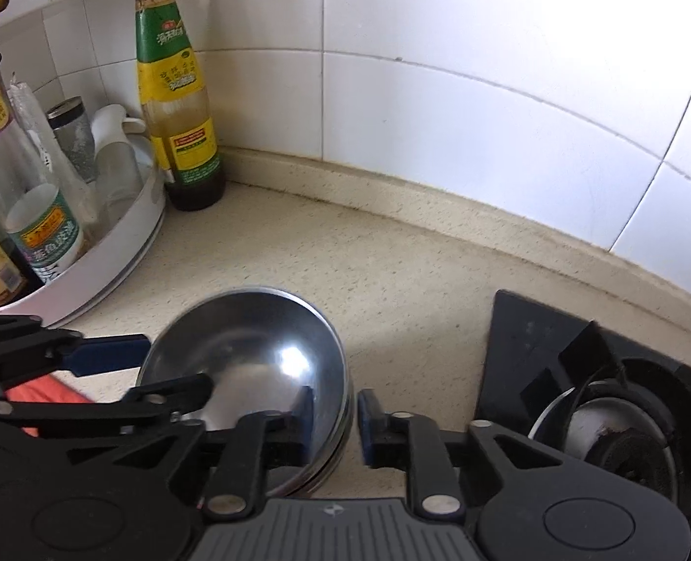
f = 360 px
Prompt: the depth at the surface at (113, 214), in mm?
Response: The depth is 291 millimetres.

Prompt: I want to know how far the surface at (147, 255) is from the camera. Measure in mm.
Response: Approximately 332 millimetres.

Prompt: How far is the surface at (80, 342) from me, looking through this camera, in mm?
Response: The depth is 135 millimetres.

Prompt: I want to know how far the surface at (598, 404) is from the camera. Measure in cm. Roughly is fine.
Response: The camera is 24 centimetres from the surface at (598, 404).

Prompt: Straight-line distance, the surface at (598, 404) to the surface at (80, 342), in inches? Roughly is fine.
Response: That's roughly 14 inches.

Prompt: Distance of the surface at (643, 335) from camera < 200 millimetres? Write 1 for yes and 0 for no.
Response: 0

